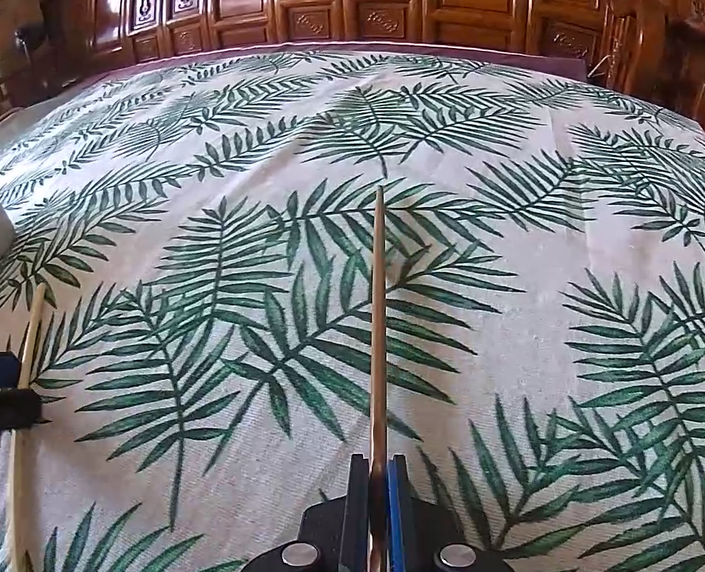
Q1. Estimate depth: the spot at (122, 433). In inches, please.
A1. Roughly 5.7 in from the viewpoint.

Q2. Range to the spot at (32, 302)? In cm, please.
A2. Roughly 21.2 cm from the viewpoint.

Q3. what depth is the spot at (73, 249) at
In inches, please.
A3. Roughly 9.6 in from the viewpoint.

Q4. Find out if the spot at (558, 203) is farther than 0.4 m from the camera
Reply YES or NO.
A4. NO

